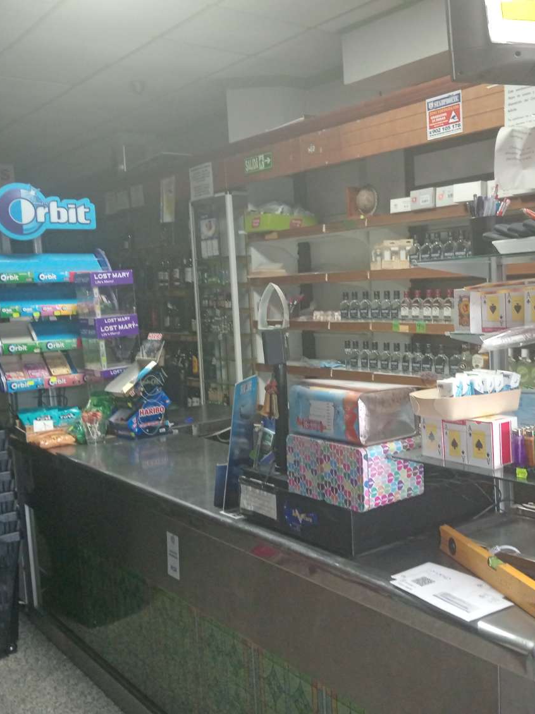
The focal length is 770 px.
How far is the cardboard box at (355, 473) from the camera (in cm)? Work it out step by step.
Endpoints: (287, 472), (423, 474)
Actual span ≈ 30.5 cm
Apparent span = √((423 - 287)² + (474 - 472)²) = 136 px
Depth = focal length × actual span / apparent span = 770 × 30.5 / 136 = 172.7 cm
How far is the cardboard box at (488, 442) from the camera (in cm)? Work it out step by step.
Endpoints: (492, 416), (492, 470)
Actual span ≈ 10.4 cm
Apparent span = 470 - 416 = 54 px
Depth = focal length × actual span / apparent span = 770 × 10.4 / 54 = 148.3 cm
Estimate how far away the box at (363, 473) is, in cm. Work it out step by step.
Endpoints: (286, 472), (424, 474)
Actual span ≈ 30.6 cm
Apparent span = √((424 - 286)² + (474 - 472)²) = 138 px
Depth = focal length × actual span / apparent span = 770 × 30.6 / 138 = 170.7 cm
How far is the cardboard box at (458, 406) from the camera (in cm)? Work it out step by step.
Endpoints: (411, 404), (519, 405)
Actual span ≈ 22.1 cm
Apparent span = √((519 - 411)² + (405 - 404)²) = 108 px
Depth = focal length × actual span / apparent span = 770 × 22.1 / 108 = 157.6 cm
